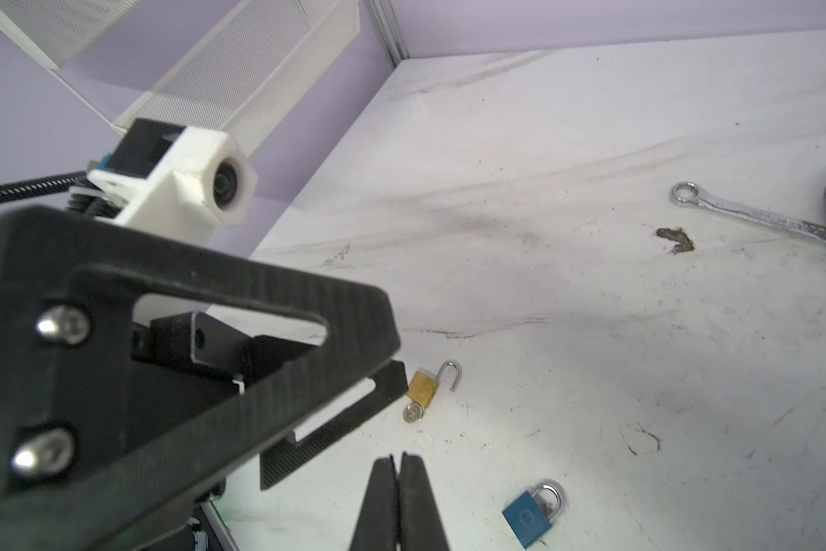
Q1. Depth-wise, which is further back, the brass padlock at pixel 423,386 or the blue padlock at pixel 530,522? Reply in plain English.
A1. Of the brass padlock at pixel 423,386 and the blue padlock at pixel 530,522, the one sitting further away is the brass padlock.

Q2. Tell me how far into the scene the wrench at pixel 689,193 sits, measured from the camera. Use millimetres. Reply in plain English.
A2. Seen from the camera, the wrench at pixel 689,193 lies at a depth of 322 mm.

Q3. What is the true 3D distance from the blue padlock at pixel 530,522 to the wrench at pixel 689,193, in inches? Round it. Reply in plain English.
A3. In the real scene, the blue padlock at pixel 530,522 and the wrench at pixel 689,193 are separated by 12 in, point to point.

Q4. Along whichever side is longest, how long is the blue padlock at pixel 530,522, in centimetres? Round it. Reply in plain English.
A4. Based on the photo, the length of the blue padlock at pixel 530,522 is estimated at 4 cm.

